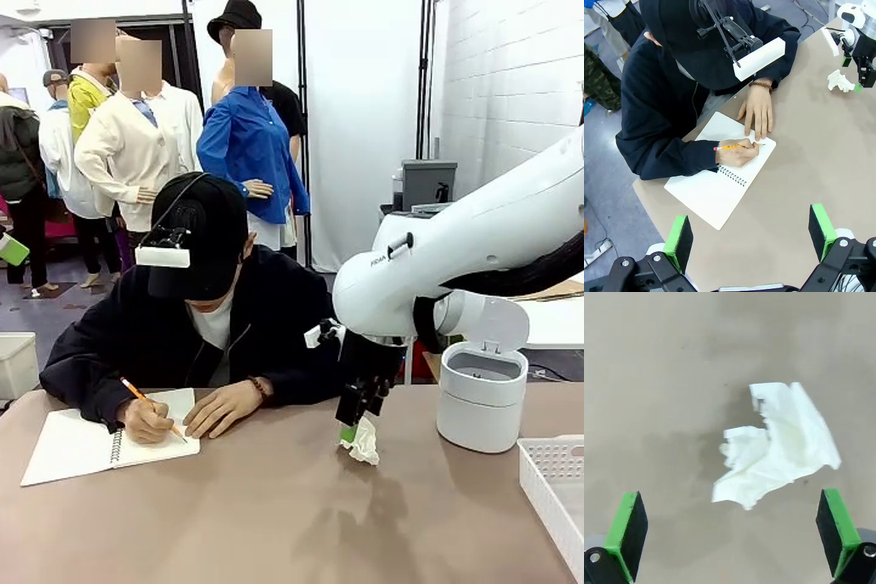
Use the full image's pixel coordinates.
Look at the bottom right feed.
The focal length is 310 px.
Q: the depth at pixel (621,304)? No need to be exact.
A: Looks like 19 cm.
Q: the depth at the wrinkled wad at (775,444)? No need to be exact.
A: Looks like 17 cm.
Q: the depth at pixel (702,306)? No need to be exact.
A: Looks like 18 cm.
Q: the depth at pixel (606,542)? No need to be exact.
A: Looks like 10 cm.
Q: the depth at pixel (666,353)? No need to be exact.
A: Looks like 19 cm.
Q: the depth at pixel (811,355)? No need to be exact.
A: Looks like 18 cm.
